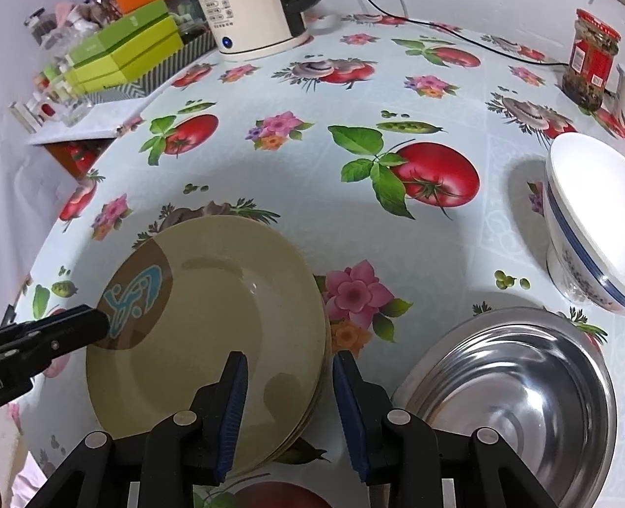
Input: Can you tell how far the steel bowl at (x=513, y=390) is from the camera?
(A) 4.8 in
(B) 18.0 in
(C) 9.3 in
Output: A
Input: How distant is the plates at (x=209, y=336) from the steel bowl at (x=513, y=390)?
(A) 1.3 in
(B) 2.9 in
(C) 6.4 in
Output: C
Input: Is point (x=506, y=418) in front of point (x=490, y=186), as seen from the camera?
(A) Yes
(B) No
Output: A
Input: Which has more distance from the camera: point (x=461, y=362) or the plates at (x=209, y=336)?
(A) the plates at (x=209, y=336)
(B) point (x=461, y=362)
Output: A
Input: How much further away from here is point (x=139, y=315) than point (x=476, y=410)?
(A) 1.1 in
(B) 2.0 in
Output: A
Input: Where along the depth axis is point (x=524, y=259), counting from the camera?
(A) 3.7 in
(B) 2.2 in
(C) 6.3 in
(D) 10.8 in
Output: C
Input: Need depth of point (x=74, y=419) from the camera.
(A) 3.0 in
(B) 6.0 in
(C) 1.5 in
Output: B
